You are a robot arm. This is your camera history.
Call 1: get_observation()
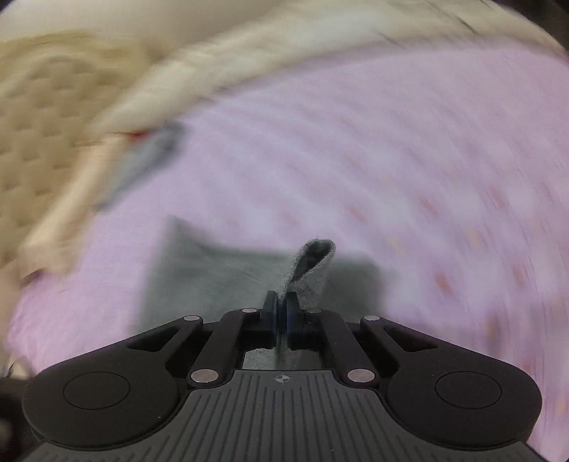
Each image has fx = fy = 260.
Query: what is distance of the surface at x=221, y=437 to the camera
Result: Maybe 3.9 centimetres.
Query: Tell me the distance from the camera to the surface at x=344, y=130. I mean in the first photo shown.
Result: It's about 34.7 centimetres away.
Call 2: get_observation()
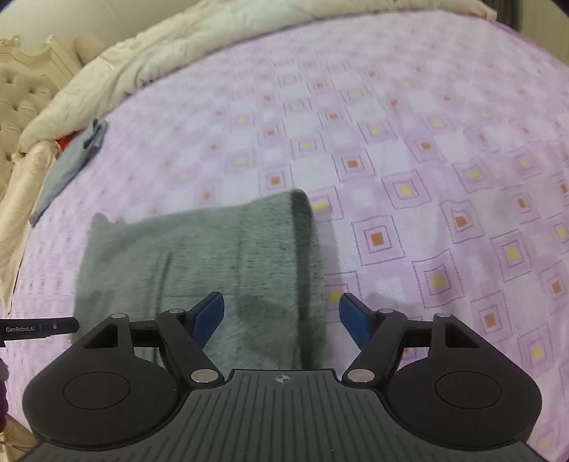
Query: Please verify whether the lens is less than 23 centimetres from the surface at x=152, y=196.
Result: nope
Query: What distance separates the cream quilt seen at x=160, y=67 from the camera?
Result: Approximately 56.4 centimetres.
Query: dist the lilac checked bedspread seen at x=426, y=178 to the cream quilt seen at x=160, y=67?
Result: Around 72.7 centimetres.
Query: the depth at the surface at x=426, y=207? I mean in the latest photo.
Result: Somewhere near 20.0 centimetres.
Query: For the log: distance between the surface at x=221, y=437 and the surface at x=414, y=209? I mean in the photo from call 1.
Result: About 25.2 centimetres, straight-line.
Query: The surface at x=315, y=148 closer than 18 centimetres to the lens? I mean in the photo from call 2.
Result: nope
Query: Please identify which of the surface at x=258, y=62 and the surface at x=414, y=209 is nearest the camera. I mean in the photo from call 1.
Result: The surface at x=414, y=209, it seems.
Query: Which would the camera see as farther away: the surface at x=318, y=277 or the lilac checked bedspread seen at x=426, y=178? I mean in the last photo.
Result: The lilac checked bedspread seen at x=426, y=178 sits farther back.
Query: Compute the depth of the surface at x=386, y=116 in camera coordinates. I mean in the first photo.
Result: Looks like 33.0 centimetres.
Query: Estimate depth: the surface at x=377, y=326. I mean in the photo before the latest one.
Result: Roughly 8.2 centimetres from the viewpoint.
